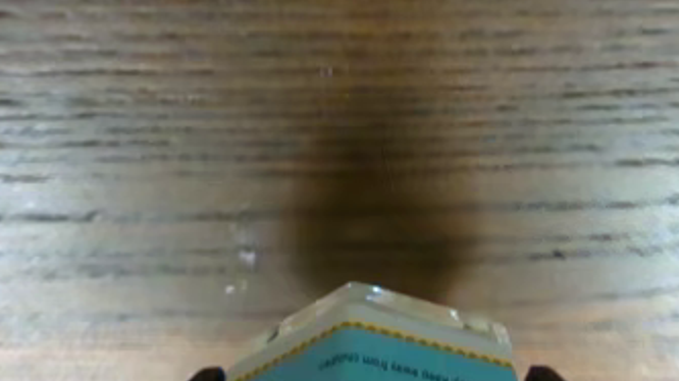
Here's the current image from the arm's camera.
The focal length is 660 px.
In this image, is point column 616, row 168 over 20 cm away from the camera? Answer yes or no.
no

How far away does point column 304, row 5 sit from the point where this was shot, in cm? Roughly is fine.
~8 cm

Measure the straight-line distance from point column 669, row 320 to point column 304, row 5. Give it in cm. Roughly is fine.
~8 cm

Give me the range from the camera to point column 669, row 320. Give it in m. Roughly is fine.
~0.11 m

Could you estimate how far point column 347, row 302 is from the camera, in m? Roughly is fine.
~0.08 m

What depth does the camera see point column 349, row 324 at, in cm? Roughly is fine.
~8 cm

